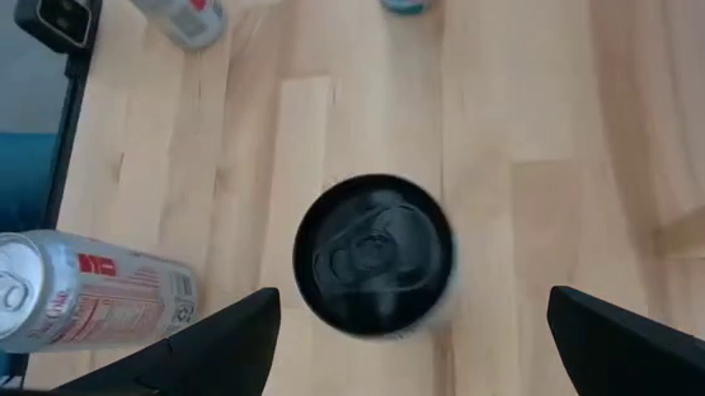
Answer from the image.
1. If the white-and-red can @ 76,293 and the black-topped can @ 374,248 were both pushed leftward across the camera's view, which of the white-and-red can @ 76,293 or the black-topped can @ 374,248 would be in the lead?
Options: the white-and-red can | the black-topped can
the white-and-red can
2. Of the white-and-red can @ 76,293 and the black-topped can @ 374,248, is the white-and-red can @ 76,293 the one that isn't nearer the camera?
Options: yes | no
yes
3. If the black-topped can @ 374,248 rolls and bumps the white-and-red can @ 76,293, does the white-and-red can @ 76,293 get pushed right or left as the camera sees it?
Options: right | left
left
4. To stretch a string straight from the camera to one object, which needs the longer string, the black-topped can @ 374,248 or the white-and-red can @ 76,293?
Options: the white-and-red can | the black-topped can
the white-and-red can
